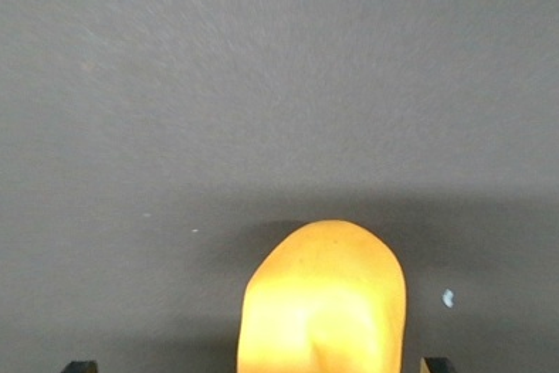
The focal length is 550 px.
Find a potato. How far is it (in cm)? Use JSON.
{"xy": [322, 352], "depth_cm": 16.6}
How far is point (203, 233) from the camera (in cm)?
22.2
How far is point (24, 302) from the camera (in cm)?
22.6
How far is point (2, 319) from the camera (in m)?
0.226
